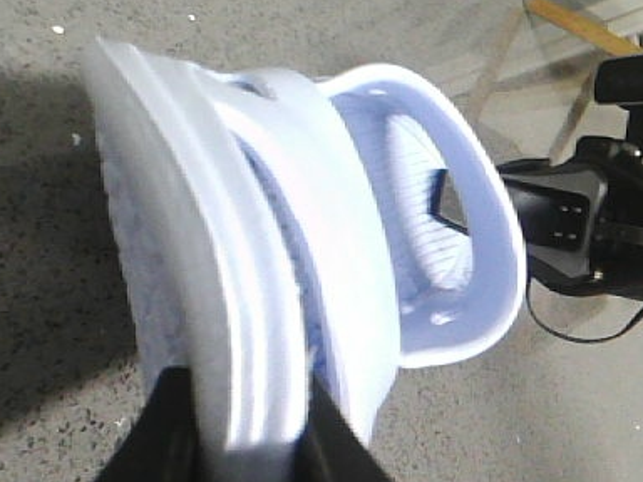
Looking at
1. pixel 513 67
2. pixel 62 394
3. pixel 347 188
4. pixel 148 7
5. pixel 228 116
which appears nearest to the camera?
pixel 228 116

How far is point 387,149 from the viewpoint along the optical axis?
0.982ft

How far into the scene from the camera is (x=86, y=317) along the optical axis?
0.26 metres

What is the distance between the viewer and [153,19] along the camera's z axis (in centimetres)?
32.8

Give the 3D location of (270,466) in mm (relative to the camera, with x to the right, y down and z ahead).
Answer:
(-6, 25, 94)

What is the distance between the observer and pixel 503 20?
0.82 meters

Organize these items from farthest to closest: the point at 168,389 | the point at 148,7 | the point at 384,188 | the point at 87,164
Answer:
the point at 148,7 → the point at 384,188 → the point at 87,164 → the point at 168,389

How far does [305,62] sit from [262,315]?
0.35m

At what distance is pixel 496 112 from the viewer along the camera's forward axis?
28.50 inches

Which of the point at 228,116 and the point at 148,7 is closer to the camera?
the point at 228,116

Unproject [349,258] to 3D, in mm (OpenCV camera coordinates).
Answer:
(4, 3, 137)

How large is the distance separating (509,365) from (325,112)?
0.47 metres

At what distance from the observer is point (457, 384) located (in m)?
0.51

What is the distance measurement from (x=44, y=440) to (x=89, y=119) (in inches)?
4.33

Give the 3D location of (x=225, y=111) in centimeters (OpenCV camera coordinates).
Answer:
(-1.5, -2.0, 12.4)

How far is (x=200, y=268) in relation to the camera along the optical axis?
0.322ft

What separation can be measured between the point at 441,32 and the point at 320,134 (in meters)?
0.53

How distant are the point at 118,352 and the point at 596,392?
597mm

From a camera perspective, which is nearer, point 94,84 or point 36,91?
point 94,84

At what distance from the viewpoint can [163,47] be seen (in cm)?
32.9

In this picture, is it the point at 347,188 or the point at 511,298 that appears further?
the point at 511,298

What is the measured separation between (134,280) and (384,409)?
0.947 feet

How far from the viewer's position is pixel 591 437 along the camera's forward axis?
28.66 inches
